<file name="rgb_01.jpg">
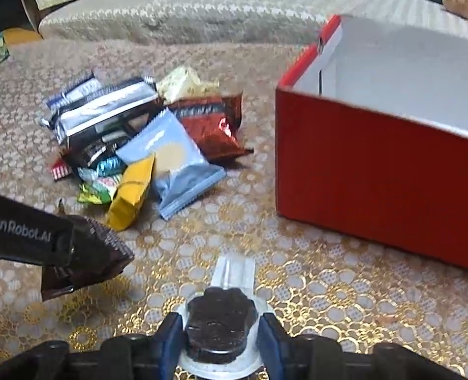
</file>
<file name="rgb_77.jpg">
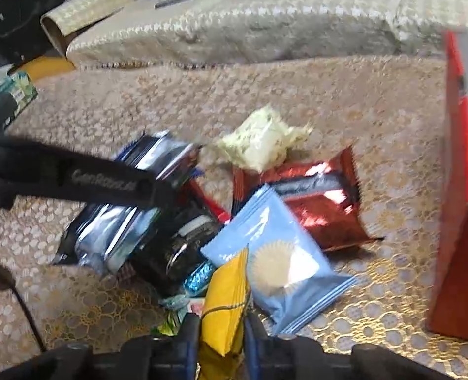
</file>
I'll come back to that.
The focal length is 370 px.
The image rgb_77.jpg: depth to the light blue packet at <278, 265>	210 mm.
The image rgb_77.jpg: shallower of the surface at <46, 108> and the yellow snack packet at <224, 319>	The yellow snack packet at <224, 319>.
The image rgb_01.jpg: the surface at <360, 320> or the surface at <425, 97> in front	The surface at <360, 320>.
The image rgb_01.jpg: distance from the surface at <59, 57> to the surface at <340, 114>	637 mm.
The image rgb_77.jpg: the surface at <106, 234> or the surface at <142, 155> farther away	The surface at <142, 155>.
